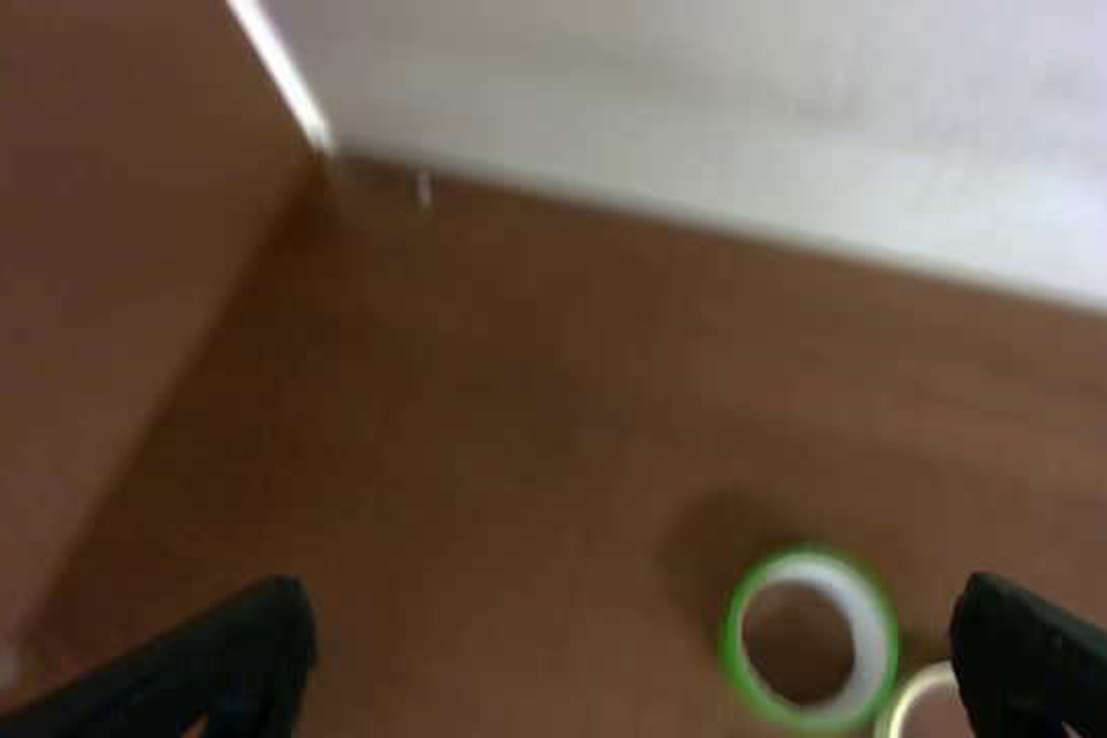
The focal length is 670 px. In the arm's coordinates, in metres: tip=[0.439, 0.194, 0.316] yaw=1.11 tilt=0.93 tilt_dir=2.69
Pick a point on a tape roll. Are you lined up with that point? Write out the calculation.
Tape roll: pixel (814, 566)
Going straight down, the gripper lands at: (639, 683)
Offset right in the picture: about 0.099 m
Offset up in the picture: about 0.060 m
Picture right, in the arm's axes = (cos(yaw), sin(yaw)) = (cos(1.11), sin(1.11)) = (0.445, 0.896)
Picture up, in the arm's axes = (-sin(yaw), cos(yaw)) = (-0.896, 0.445)
Move = offset right * picture right + offset up * picture up = 0.099 * (0.445, 0.896) + 0.060 * (-0.896, 0.445) = (-0.010, 0.115) m
Goal = tip + move = (0.439, 0.194) + (-0.010, 0.115) = (0.429, 0.309) m
Distance to move = sqrt((-0.010)^2 + 0.115^2) = 0.115 m
Lined up (within 0.02 m)? 0.115 >= 0.02, so no
